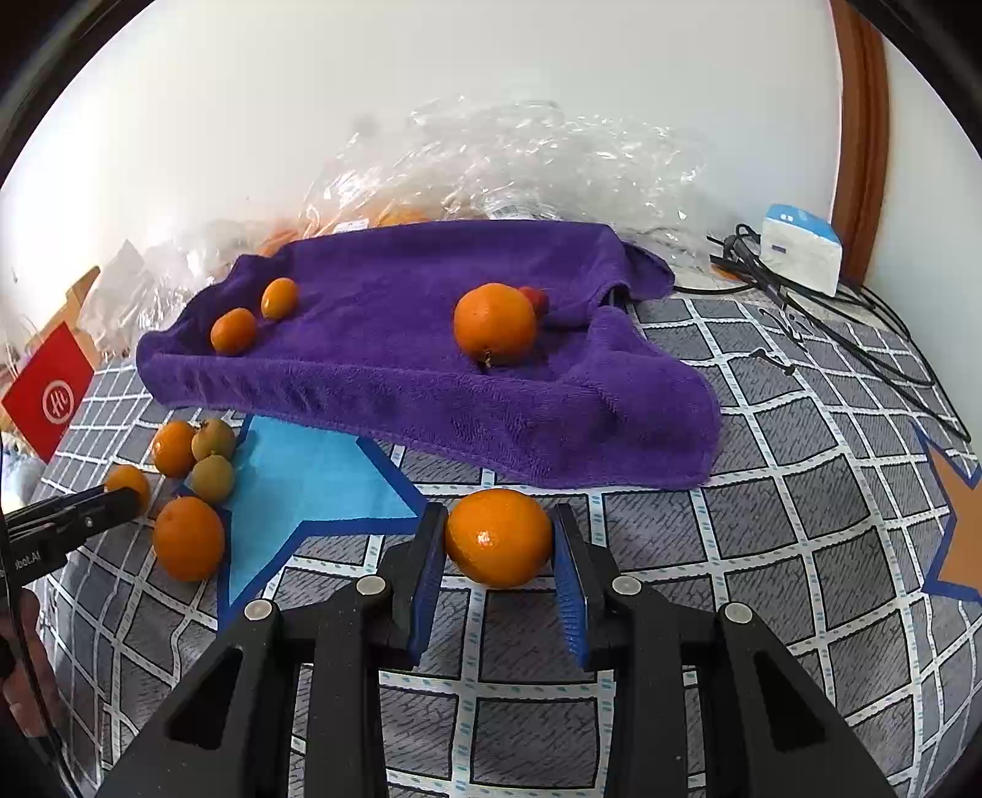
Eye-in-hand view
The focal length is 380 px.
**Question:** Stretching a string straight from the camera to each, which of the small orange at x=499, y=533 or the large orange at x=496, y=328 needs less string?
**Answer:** The small orange.

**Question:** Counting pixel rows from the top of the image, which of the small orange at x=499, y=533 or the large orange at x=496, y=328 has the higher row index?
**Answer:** The small orange.

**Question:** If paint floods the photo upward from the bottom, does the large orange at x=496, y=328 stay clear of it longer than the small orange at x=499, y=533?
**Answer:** Yes.

